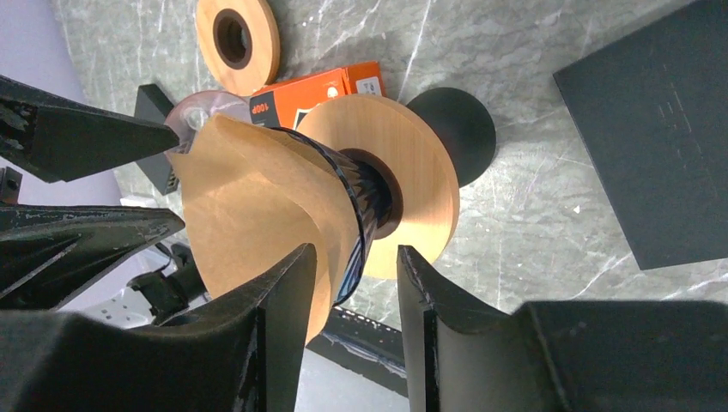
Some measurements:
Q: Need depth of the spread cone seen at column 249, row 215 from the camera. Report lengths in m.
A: I'd estimate 0.163 m.
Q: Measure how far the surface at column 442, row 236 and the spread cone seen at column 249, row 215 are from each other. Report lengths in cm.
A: It's about 10.7 cm.
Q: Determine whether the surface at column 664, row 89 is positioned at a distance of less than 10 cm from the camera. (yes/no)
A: no
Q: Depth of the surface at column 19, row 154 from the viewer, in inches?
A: 7.1 in, roughly.
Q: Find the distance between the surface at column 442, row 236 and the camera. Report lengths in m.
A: 0.212 m.
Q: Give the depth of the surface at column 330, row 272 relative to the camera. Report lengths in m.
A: Estimated at 0.145 m.
